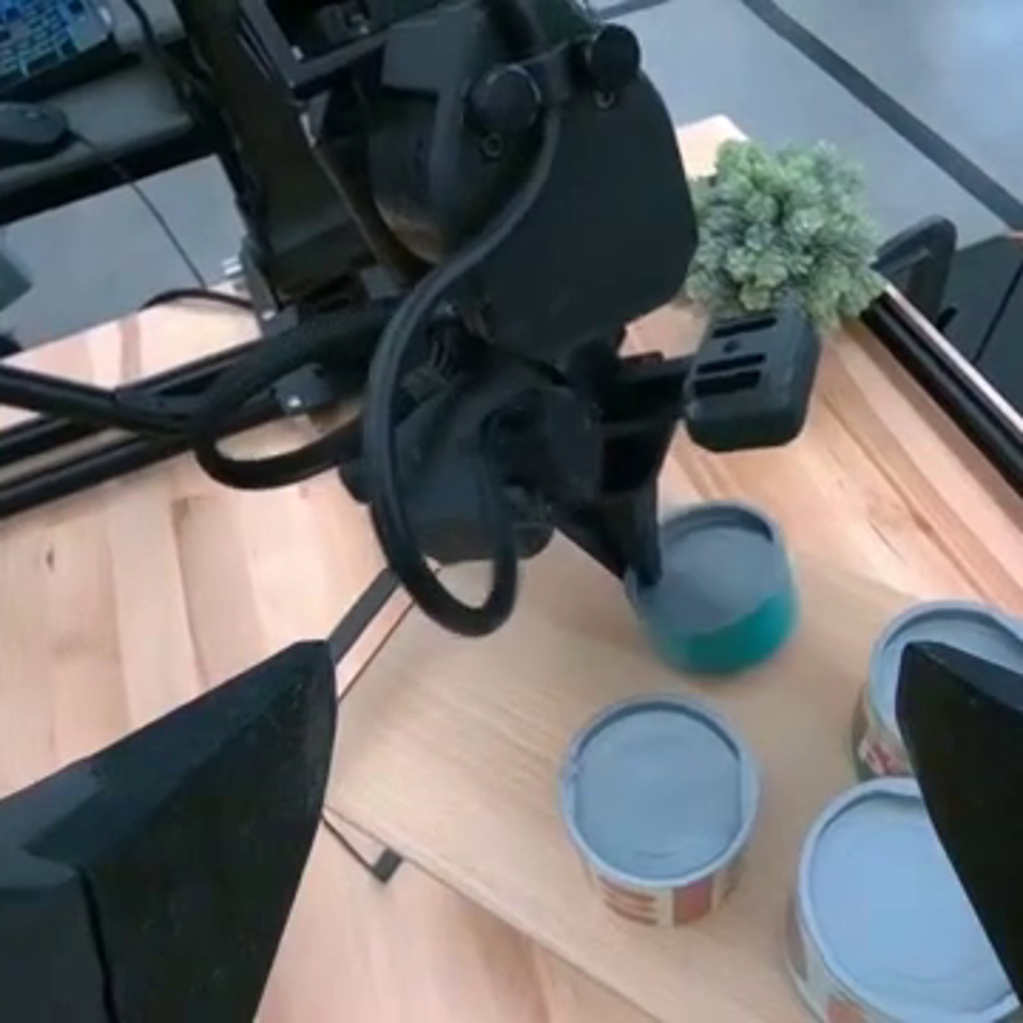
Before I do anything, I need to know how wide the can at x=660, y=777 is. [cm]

Roughly 6.0 centimeters

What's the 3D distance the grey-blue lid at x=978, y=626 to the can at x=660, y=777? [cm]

Roughly 12.4 centimeters

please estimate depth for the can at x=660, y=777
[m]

Roughly 0.308 meters

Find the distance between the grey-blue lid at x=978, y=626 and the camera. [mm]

Roughly 321 millimeters

